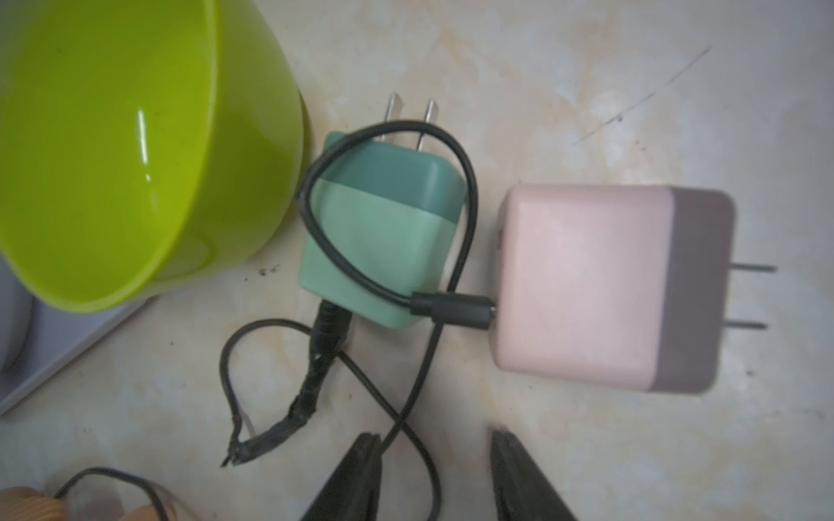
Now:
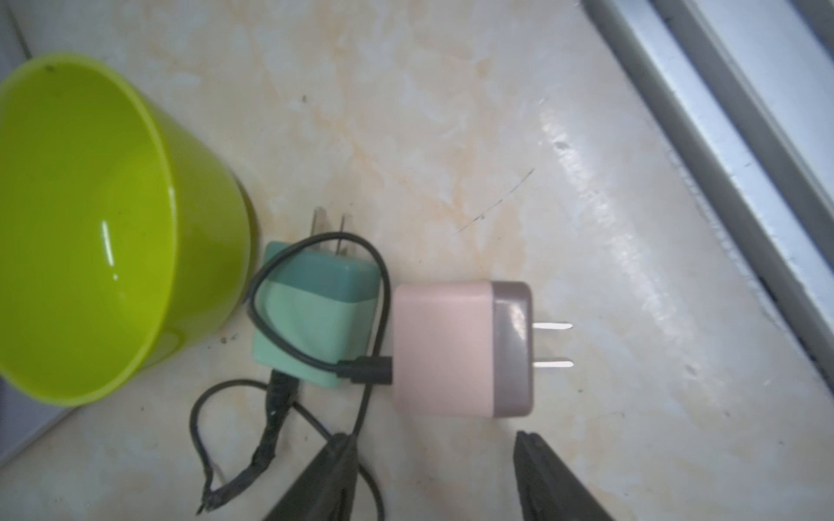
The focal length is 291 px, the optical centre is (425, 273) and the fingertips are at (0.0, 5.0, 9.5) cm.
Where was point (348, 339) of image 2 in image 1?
[426, 265]
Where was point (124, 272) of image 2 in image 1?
[158, 174]
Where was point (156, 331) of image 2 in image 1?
[178, 229]
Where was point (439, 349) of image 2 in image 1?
[575, 280]
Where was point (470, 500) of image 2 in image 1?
[560, 500]
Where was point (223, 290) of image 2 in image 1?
[266, 203]
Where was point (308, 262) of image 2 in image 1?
[381, 155]
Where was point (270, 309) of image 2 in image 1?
[326, 219]
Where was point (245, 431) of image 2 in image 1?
[280, 379]
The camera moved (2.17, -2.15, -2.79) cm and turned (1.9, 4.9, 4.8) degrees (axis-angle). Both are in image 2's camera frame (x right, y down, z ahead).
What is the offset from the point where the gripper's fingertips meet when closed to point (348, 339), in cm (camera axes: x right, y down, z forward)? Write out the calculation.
Match in image 1: (426, 265)
Lens distortion: small
With the camera's turn undone = (426, 265) rotated by (-1.9, -4.9, -4.8) degrees = (401, 276)
Disparity in y = 276 - 339 = -63 px
Pixels from centre = 276 - 273 = 3 px
Depth = (focal length * move down - pixels from centre * move ahead) / disparity = (291 * (-2.15) - 3 * (-2.79)) / (-63) = (-625.65 - (-8.37)) / (-63) = -617.28 / (-63) = 9.8 cm
Right of the camera = (x - centre x) * depth / focal length = (348 - 425) * 9.8 / 291 = -2.6 cm
Down from the camera = (y - centre y) * depth / focal length = (339 - 273) * 9.8 / 291 = 2.2 cm
From the fingertips = (right, down, depth) - fingertips = (-2.6, 2.2, 9.8) - (0.0, 5.0, 9.5) = (-2.6, -2.8, 0.3) cm
Would closing now pinch that exact spot? no
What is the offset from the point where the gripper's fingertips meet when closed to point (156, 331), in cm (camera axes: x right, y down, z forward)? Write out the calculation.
Match in image 1: (178, 229)
Lens distortion: small
With the camera's turn undone = (178, 229) rotated by (-1.9, -4.9, -4.8) degrees = (130, 259)
Disparity in y = 259 - 331 = -72 px
Pixels from centre = 259 - 273 = -14 px
Depth = (focal length * move down - pixels from centre * move ahead) / disparity = (291 * (-2.15) - (-14) * (-2.79)) / (-72) = (-625.65 - 39.06) / (-72) = -664.71 / (-72) = 9.2 cm
Right of the camera: about -8.6 cm
Down from the camera: about 1.7 cm
From the fingertips = (right, down, depth) - fingertips = (-8.6, 1.7, 9.2) - (0.0, 5.0, 9.5) = (-8.6, -3.3, -0.3) cm
Would closing now pinch that exact spot? no
